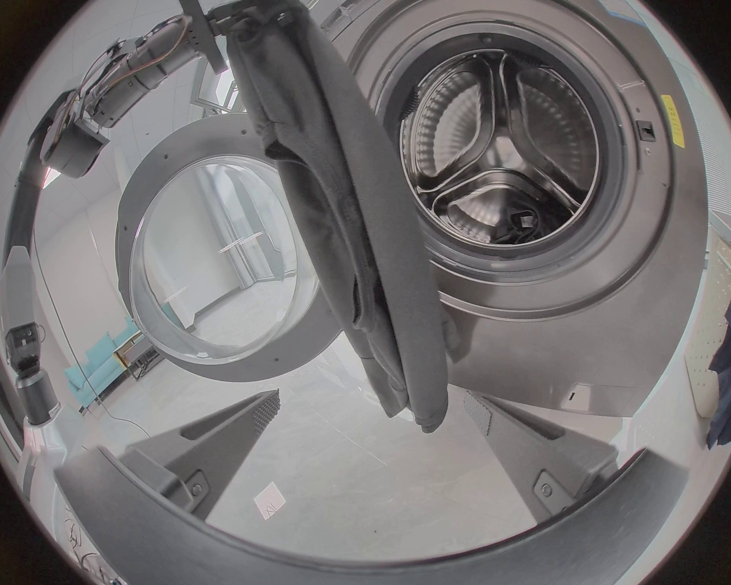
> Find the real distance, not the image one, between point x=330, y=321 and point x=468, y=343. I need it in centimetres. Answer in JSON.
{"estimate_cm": 24.6}
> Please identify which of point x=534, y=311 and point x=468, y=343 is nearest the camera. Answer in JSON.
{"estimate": "point x=534, y=311"}
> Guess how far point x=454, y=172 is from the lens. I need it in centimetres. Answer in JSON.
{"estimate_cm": 43.6}
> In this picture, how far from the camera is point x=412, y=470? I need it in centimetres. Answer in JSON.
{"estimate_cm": 29.4}
